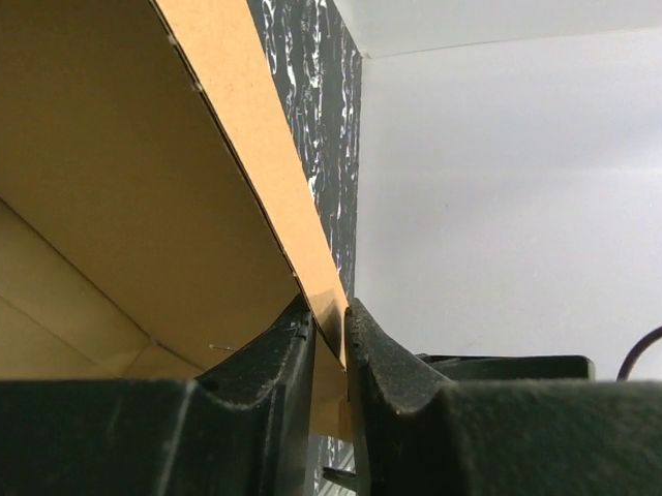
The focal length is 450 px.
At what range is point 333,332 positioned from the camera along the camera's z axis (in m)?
0.144

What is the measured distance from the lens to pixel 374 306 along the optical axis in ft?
2.700

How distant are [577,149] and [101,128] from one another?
0.797 metres

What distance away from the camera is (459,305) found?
781 mm

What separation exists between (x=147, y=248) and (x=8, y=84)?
6.6 centimetres

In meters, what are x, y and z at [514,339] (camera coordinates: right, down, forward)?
(0.311, 0.155, 0.751)

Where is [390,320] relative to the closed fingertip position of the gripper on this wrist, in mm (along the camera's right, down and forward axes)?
(110, 114, 664)

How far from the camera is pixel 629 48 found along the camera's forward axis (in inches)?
28.74

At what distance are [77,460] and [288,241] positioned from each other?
8.2 cm

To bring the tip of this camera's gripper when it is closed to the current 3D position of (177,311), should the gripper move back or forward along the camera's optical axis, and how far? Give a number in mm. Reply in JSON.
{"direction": "forward", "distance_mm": 55}

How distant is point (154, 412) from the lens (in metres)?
0.032

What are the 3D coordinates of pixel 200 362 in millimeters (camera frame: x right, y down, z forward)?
(-74, 65, 252)

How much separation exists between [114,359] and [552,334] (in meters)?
0.698

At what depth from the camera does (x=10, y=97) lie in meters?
0.124

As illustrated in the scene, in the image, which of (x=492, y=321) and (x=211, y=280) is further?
(x=492, y=321)

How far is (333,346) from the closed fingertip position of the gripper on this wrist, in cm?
1.4

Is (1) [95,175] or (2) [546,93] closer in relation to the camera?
(1) [95,175]

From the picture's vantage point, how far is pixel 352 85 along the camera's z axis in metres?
0.763

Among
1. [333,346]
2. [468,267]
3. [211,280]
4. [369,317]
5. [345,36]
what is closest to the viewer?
[369,317]

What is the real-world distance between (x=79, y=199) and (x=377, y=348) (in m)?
0.120

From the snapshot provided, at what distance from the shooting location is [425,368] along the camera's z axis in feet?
0.282

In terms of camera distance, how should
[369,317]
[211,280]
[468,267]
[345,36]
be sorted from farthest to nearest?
[468,267]
[345,36]
[211,280]
[369,317]

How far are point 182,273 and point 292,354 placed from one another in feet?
0.302

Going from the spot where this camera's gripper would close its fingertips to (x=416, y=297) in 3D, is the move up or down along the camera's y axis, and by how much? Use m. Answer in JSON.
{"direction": "down", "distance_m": 0.069}

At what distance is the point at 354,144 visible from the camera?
78.0cm

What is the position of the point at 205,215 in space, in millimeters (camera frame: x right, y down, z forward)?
(-36, -9, 130)

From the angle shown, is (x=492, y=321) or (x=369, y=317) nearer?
(x=369, y=317)
